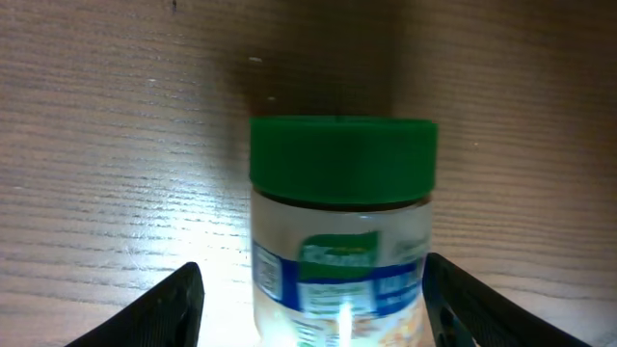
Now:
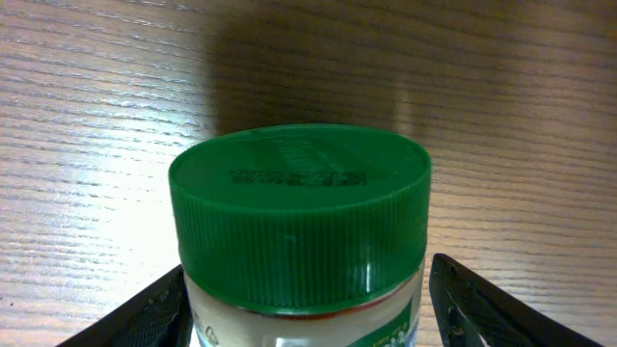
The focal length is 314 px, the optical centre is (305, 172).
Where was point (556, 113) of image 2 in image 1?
out of view
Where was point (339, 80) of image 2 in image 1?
[498, 67]
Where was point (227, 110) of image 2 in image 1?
[423, 90]
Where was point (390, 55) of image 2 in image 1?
[531, 48]
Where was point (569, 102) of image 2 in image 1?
out of view
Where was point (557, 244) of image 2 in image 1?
out of view
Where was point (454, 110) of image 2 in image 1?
[574, 86]
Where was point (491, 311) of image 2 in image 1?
on the gripper
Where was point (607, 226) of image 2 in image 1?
out of view
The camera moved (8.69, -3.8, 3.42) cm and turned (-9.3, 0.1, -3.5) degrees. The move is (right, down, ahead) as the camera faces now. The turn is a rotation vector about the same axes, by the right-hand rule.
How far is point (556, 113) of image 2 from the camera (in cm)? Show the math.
Match in image 1: out of view, so can't triangulate
Depth by eye ~ 12.5 cm
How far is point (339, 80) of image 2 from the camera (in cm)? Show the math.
Match in image 1: (498, 67)
Lens distortion: small
With the camera's turn undone = (498, 67) rotated by (9.3, -0.1, 3.5) degrees = (519, 20)
Disparity in x = 519 - 339 = 180 px
Pixels from centre = 519 - 305 = 214 px
Depth = (focal length * move right - pixels from centre * move ahead) / disparity = (314 * 8.69 - 214 * 3.42) / 180 = (2728.66 - 731.88) / 180 = 1996.78 / 180 = 11.1 cm
